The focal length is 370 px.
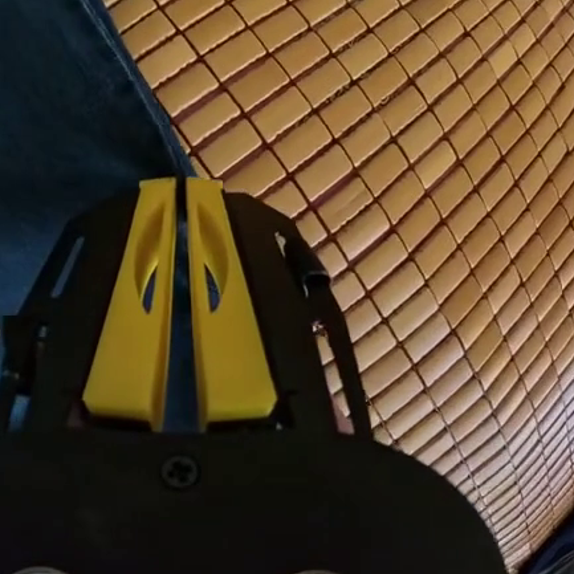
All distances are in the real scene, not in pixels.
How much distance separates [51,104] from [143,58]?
0.287ft

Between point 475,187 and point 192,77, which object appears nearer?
point 192,77

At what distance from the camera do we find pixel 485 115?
0.339 metres

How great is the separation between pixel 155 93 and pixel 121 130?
4.8cm

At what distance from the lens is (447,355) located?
373 mm

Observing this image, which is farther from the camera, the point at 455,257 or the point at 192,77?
the point at 455,257

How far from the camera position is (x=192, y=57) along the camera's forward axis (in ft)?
0.842

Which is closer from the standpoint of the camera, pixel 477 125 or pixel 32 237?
pixel 32 237

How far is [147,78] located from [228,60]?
7.1cm

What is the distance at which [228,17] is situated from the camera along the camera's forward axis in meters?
0.254

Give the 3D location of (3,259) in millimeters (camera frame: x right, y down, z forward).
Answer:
(-223, -10, 240)

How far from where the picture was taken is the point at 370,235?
32.8 centimetres

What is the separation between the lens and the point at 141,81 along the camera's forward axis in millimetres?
240

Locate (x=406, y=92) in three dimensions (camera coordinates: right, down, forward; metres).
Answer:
(0.119, -0.169, 0.310)

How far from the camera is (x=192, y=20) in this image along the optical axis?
24.8cm

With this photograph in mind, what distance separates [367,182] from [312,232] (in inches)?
2.62

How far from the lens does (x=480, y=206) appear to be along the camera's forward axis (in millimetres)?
356

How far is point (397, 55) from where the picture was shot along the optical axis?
0.982 feet

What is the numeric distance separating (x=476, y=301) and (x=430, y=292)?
6.3 centimetres

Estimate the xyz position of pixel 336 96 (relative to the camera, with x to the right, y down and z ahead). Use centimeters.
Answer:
(4.9, -16.0, 29.6)

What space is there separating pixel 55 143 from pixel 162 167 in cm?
9.0
